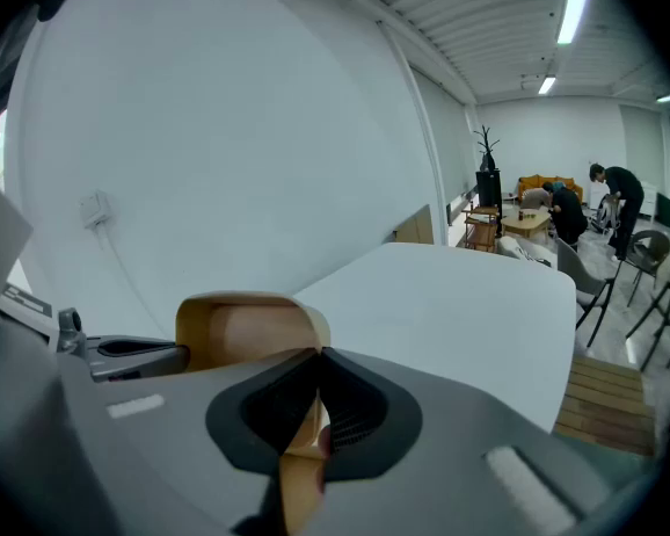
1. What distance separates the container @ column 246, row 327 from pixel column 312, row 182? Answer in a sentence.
In the real scene, the container @ column 246, row 327 and pixel column 312, row 182 are separated by 23.9 inches, point to point.
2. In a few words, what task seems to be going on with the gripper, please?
Handling a tan container
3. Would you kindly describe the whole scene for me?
A grey gripper with dark fingertips is in the foreground beside a tan container, with a white table and a white wall beyond it. In the background on the right, people in dark clothes are near chairs, a low wooden table and an orange sofa. Strip lights hang from the pale ceiling.
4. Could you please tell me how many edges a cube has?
A cube has twelve edges.
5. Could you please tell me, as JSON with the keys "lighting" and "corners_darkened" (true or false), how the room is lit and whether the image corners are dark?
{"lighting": "bright ceiling strip lights", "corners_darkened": true}
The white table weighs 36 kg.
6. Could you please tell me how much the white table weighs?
The white table weighs 36 kg.
